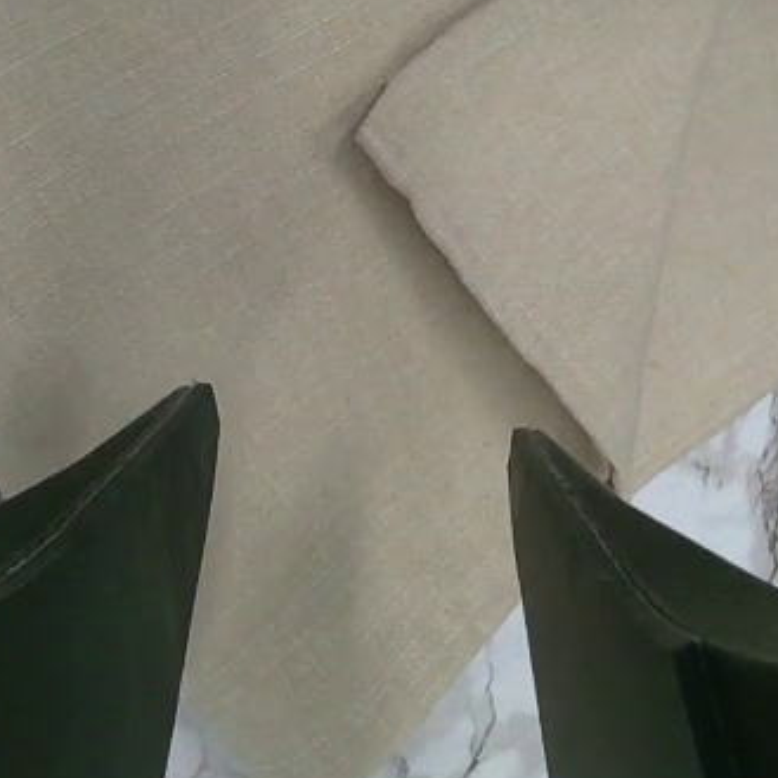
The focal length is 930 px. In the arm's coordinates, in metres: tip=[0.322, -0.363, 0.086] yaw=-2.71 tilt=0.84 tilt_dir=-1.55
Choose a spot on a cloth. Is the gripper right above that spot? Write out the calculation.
Cloth: at (422, 102)
Where the gripper would land: (253, 388)
Offset right in the image: about 0.034 m
Offset up in the image: about 0.061 m
Image right, in the arm's axes = (cos(yaw), sin(yaw)) = (cos(-2.71), sin(-2.71)) = (-0.908, -0.418)
Image up, in the arm's axes = (-sin(yaw), cos(yaw)) = (0.418, -0.908)
Move = offset right * image right + offset up * image up = 0.034 * (-0.908, -0.418) + 0.061 * (0.418, -0.908) = (-0.005, -0.070) m
New position = tip + move = (0.322, -0.363) + (-0.005, -0.070) = (0.317, -0.433) m
Length of the move = sqrt((-0.005)^2 + (-0.070)^2) = 0.070 m
Lined up (within 0.02 m)? 0.070 >= 0.02, so no
